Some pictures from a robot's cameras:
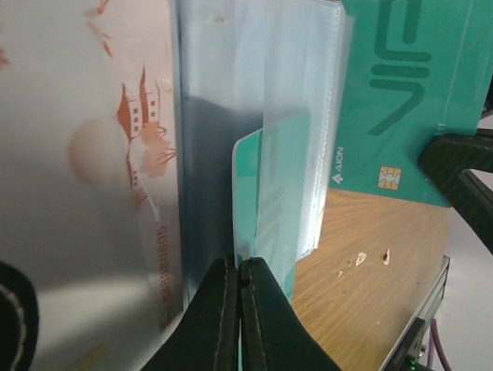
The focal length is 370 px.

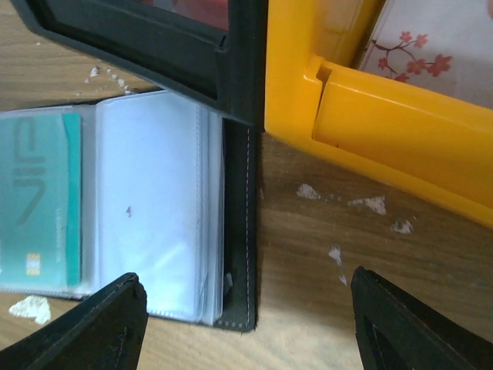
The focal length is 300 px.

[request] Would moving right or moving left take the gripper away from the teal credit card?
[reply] right
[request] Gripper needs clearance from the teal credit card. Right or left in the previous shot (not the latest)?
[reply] left
